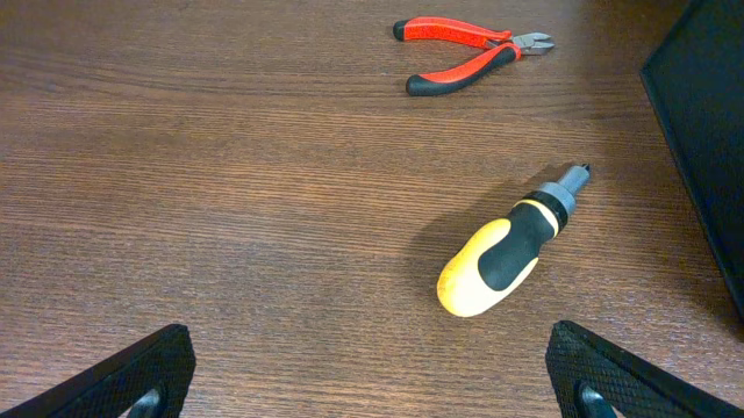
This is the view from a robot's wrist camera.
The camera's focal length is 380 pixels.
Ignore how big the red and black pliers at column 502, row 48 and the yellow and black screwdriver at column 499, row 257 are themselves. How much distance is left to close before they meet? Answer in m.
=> 0.08 m
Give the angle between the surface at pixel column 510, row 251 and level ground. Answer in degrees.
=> 14°
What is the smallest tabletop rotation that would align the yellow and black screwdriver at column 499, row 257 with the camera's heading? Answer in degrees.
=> 49°
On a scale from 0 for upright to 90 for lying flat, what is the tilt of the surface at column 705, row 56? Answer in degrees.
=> 1°
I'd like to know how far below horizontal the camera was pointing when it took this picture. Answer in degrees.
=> 62°
